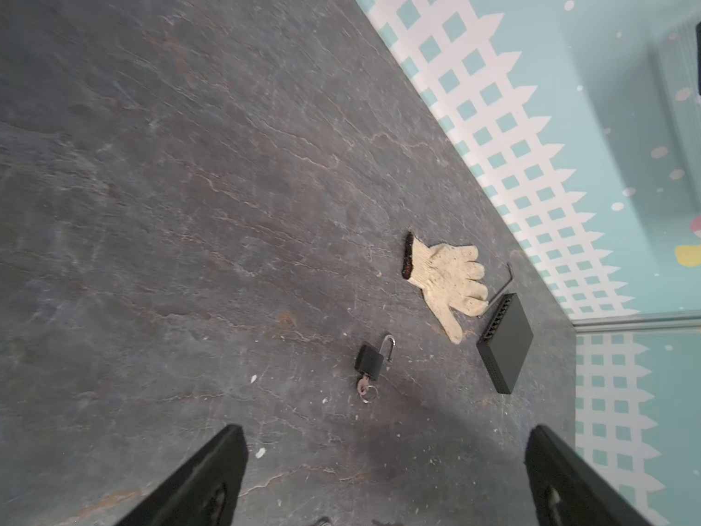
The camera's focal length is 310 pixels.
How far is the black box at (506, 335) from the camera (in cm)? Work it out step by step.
True size: about 16.1 cm
Edge pixels: (490, 378), (520, 302)
Size in the image = sqrt((520 - 490)^2 + (378 - 302)^2) = 82 px
Distance = focal length * true size / size in the image = 310 * 16.1 / 82 = 60.9 cm
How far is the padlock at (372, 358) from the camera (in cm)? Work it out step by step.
True size: about 6.0 cm
Edge pixels: (362, 373), (389, 334)
Size in the image = sqrt((389 - 362)^2 + (373 - 334)^2) = 47 px
Distance = focal length * true size / size in the image = 310 * 6.0 / 47 = 39.6 cm
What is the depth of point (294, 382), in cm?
30.5
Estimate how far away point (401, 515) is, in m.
0.365
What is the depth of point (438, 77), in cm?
56.6
